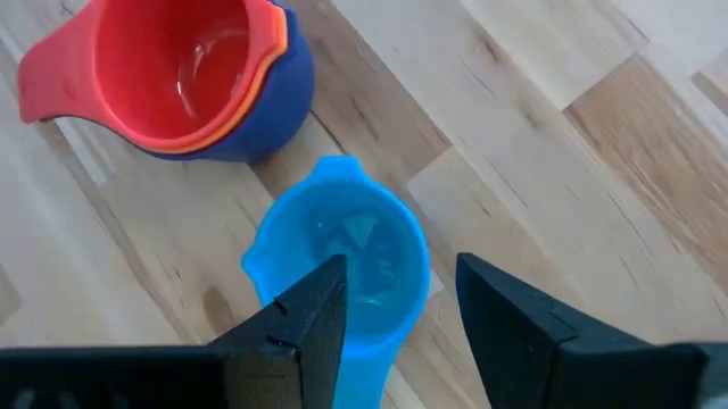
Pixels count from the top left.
[request] With a barrier placed midway between the light blue cup seen at (337, 216) and the red cup seen at (150, 67), which side of it in the image, right or left, would the arm reach to grab the red cup seen at (150, 67)?
[reply] Left.
[request] Should someone who says the red cup seen at (150, 67) appears left of the gripper in the wrist camera view be corrected?
[reply] No.
